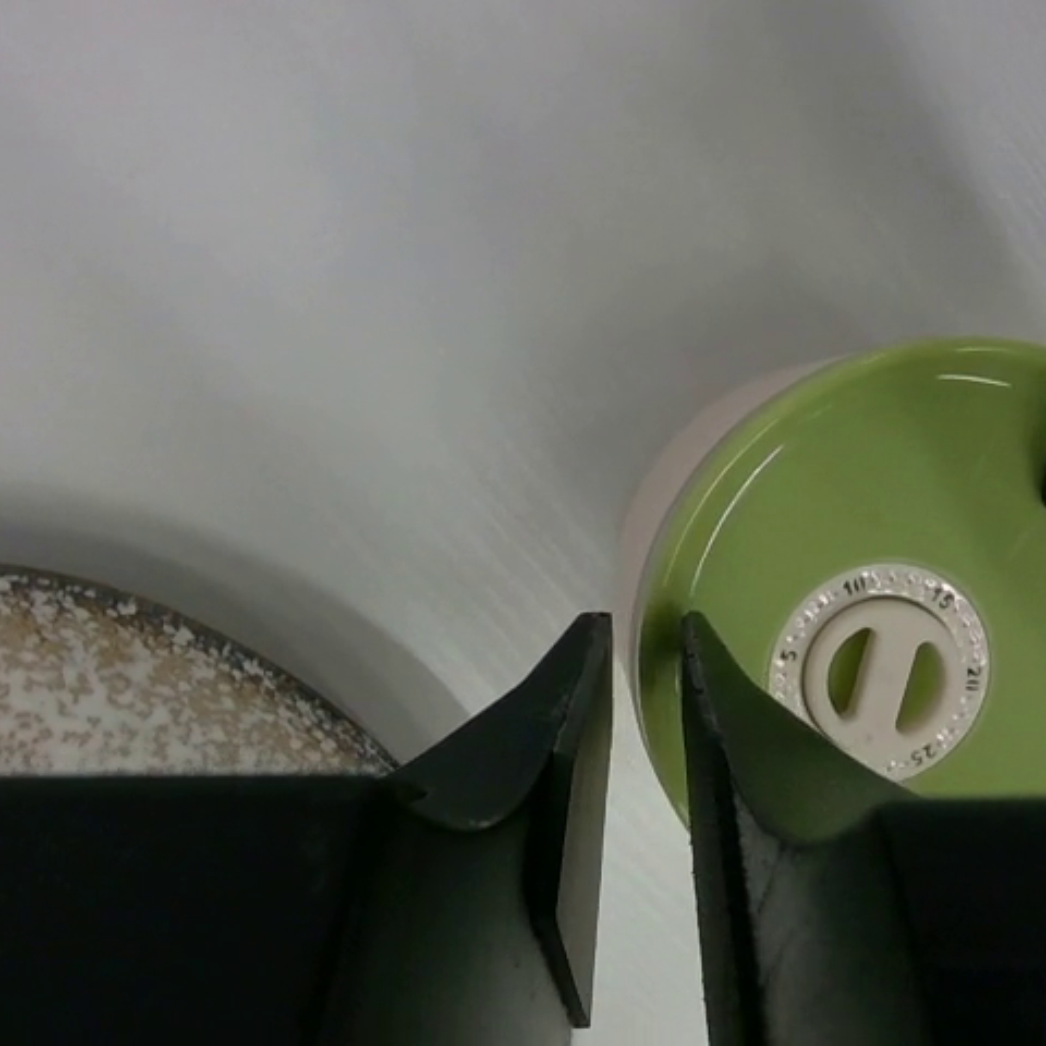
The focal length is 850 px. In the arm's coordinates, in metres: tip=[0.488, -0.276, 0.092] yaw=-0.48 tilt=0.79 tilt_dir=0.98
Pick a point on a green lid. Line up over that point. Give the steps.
Green lid: at (864, 532)
Spot straight below the gripper: (639, 633)
Offset right in the image ≈ 0.040 m
Offset up in the image ≈ 0.016 m
Image right, in the arm's axes = (cos(yaw), sin(yaw)) = (cos(-0.48), sin(-0.48)) = (0.887, -0.462)
Image up, in the arm's axes = (-sin(yaw), cos(yaw)) = (0.462, 0.887)
Move = offset right × image right + offset up × image up = 0.040 × (0.887, -0.462) + 0.016 × (0.462, 0.887) = (0.043, -0.004) m
Target = tip + move = (0.488, -0.276) + (0.043, -0.004) = (0.531, -0.280) m
Length of the move = √(0.043² + (-0.004)²) = 0.043 m
Lined up before the move (within 0.02 m)? 0.043 ≥ 0.02, so no
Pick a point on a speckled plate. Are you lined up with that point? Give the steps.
Speckled plate: at (59, 674)
Spot straight below the gripper: (639, 633)
Offset right in the image ≈ -0.131 m
Offset up in the image ≈ -0.019 m
Image right, in the arm's axes = (cos(yaw), sin(yaw)) = (cos(-0.48), sin(-0.48)) = (0.887, -0.462)
Image up, in the arm's axes = (-sin(yaw), cos(yaw)) = (0.462, 0.887)
Move = offset right × image right + offset up × image up = -0.131 × (0.887, -0.462) + (-0.019) × (0.462, 0.887) = (-0.125, 0.044) m
Target = tip + move = (0.488, -0.276) + (-0.125, 0.044) = (0.363, -0.232) m
Length of the move = √((-0.125)² + 0.044²) = 0.133 m
Lined up (within 0.02 m)? 0.133 ≥ 0.02, so no
